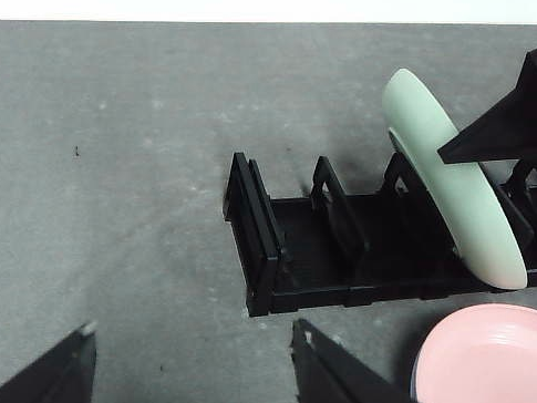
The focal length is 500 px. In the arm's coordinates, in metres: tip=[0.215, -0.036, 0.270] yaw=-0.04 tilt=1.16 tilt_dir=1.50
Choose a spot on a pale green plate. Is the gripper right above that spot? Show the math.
Pale green plate: at (453, 195)
Spot straight below the gripper: below the image
Offset right in the image ≈ 0.182 m
Offset up in the image ≈ 0.188 m
Image right, in the arm's axes = (cos(yaw), sin(yaw)) = (cos(-0.04), sin(-0.04)) = (0.999, -0.040)
Image up, in the arm's axes = (-sin(yaw), cos(yaw)) = (0.040, 0.999)
Move = offset right * image right + offset up * image up = 0.182 * (0.999, -0.040) + 0.188 * (0.040, 0.999) = (0.189, 0.181) m
Goal = tip + move = (0.215, -0.036) + (0.189, 0.181) = (0.404, 0.145) m
Length of the move = sqrt(0.189^2 + 0.181^2) = 0.262 m
Lined up (within 0.02 m)? 0.262 >= 0.02, so no
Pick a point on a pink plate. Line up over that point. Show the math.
Pink plate: at (487, 372)
Spot straight below the gripper: below the image
Offset right in the image ≈ 0.246 m
Offset up in the image ≈ 0.133 m
Image right, in the arm's axes = (cos(yaw), sin(yaw)) = (cos(-0.04), sin(-0.04)) = (0.999, -0.040)
Image up, in the arm's axes = (-sin(yaw), cos(yaw)) = (0.040, 0.999)
Move = offset right * image right + offset up * image up = 0.246 * (0.999, -0.040) + 0.133 * (0.040, 0.999) = (0.251, 0.123) m
Goal = tip + move = (0.215, -0.036) + (0.251, 0.123) = (0.466, 0.087) m
Length of the move = sqrt(0.251^2 + 0.123^2) = 0.280 m
Lined up before moving (within 0.02 m)? 0.280 >= 0.02, so no
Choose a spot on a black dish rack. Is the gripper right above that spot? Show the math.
Black dish rack: at (298, 250)
Spot straight below the gripper: below the image
Offset right in the image ≈ 0.107 m
Offset up in the image ≈ 0.240 m
Image right, in the arm's axes = (cos(yaw), sin(yaw)) = (cos(-0.04), sin(-0.04)) = (0.999, -0.040)
Image up, in the arm's axes = (-sin(yaw), cos(yaw)) = (0.040, 0.999)
Move = offset right * image right + offset up * image up = 0.107 * (0.999, -0.040) + 0.240 * (0.040, 0.999) = (0.116, 0.235) m
Goal = tip + move = (0.215, -0.036) + (0.116, 0.235) = (0.331, 0.199) m
Length of the move = sqrt(0.116^2 + 0.235^2) = 0.262 m
Lined up (within 0.02 m)? 0.262 >= 0.02, so no
